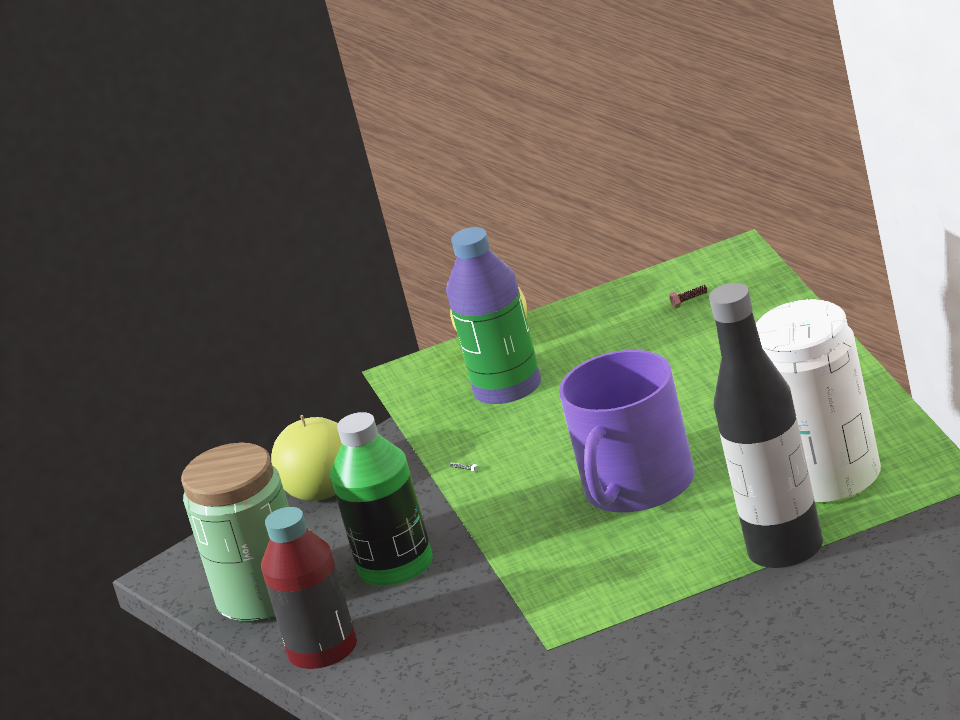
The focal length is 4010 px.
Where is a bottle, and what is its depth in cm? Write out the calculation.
Location: (490, 322)
Edge pixels: (466, 228), (510, 401)
Size in the image = sqrt((510 - 466)^2 + (401 - 228)^2) = 179 px
Physical size: about 15.6 cm
Depth = focal length * physical size / size in the image = 4010 * 15.6 / 179 = 349.5 cm
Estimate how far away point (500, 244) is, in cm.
514.5
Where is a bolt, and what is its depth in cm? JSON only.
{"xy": [686, 295], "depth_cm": 348.0}
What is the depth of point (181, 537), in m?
3.785
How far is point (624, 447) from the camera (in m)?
3.184
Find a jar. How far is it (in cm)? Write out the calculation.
Location: (824, 395)
Edge pixels: (794, 301), (859, 493)
Size in the image = sqrt((859 - 794)^2 + (493 - 301)^2) = 203 px
Physical size: about 16.0 cm
Depth = focal length * physical size / size in the image = 4010 * 16.0 / 203 = 316.1 cm
